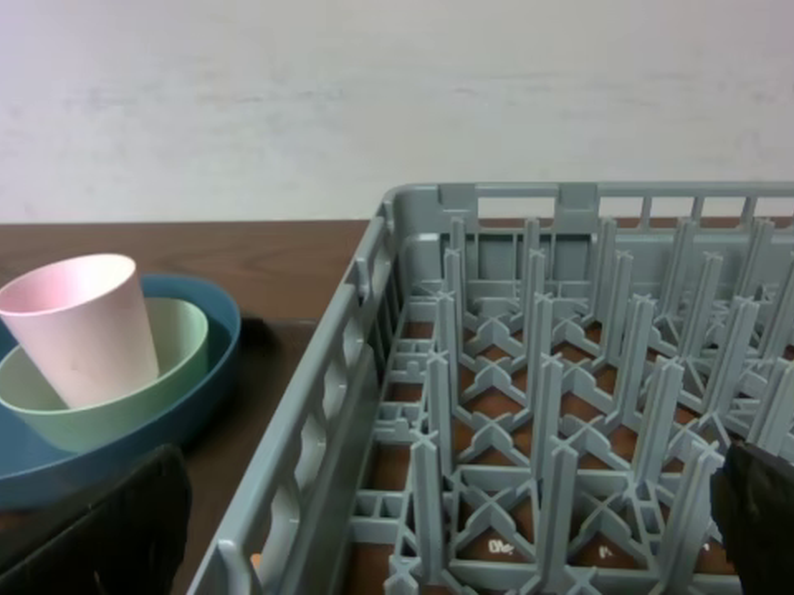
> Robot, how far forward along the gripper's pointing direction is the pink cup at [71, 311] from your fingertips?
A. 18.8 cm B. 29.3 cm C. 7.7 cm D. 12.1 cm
A
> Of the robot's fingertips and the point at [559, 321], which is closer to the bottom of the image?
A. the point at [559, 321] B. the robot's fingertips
B
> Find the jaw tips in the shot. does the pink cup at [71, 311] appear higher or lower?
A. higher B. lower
A
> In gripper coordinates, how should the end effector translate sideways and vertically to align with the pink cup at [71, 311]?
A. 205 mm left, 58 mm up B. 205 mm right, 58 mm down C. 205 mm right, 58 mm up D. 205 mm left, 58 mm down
D
